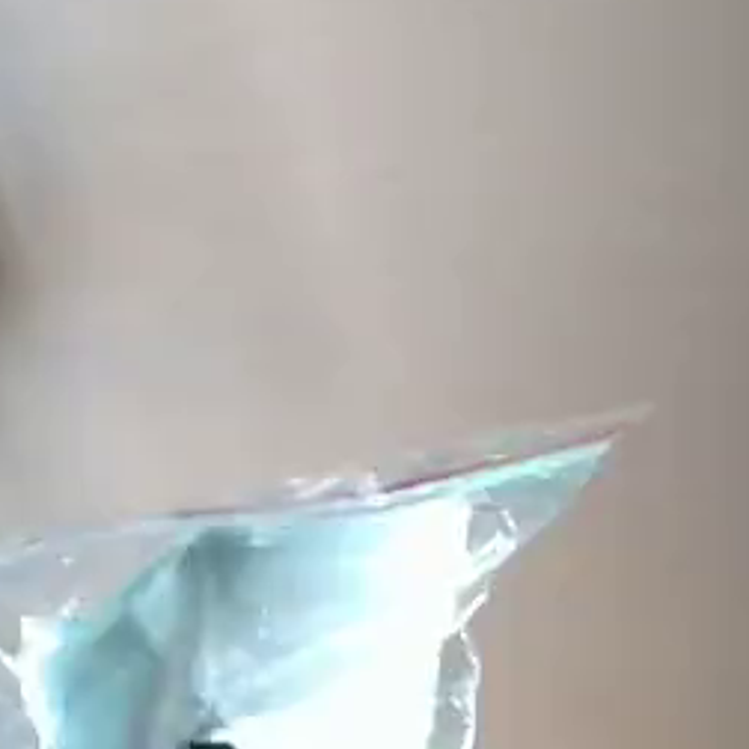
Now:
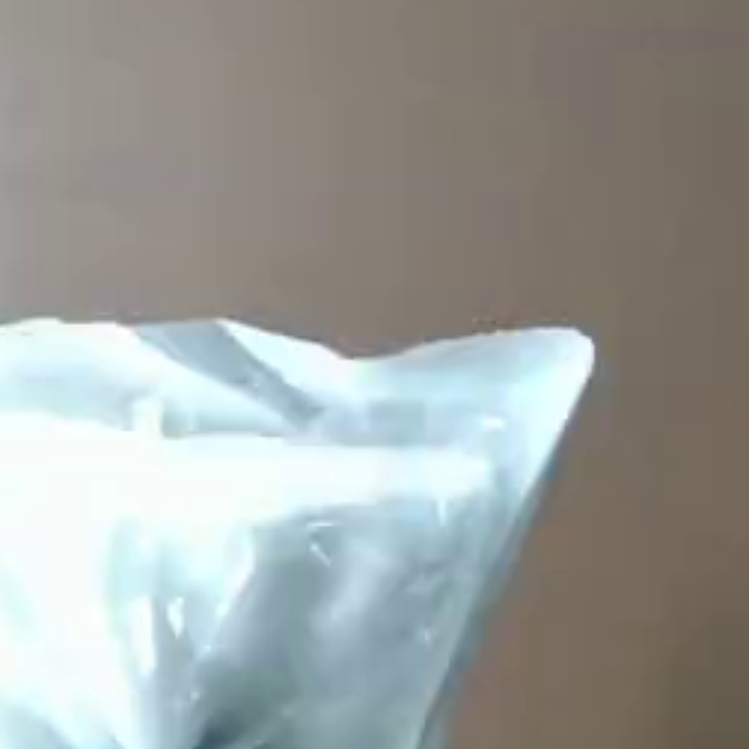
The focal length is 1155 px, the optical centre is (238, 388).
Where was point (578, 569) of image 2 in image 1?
out of view
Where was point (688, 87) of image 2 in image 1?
out of view
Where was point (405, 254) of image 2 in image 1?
out of view
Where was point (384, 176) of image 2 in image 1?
out of view
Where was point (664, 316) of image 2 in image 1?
out of view
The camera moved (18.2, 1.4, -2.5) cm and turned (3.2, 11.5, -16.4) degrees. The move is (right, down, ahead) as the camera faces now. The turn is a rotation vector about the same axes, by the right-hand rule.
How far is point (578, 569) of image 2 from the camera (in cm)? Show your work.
Same point in image 1: out of view, so can't triangulate
Depth: about 30.9 cm
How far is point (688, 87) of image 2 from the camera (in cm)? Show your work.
Same point in image 1: out of view, so can't triangulate
Depth: about 24.8 cm
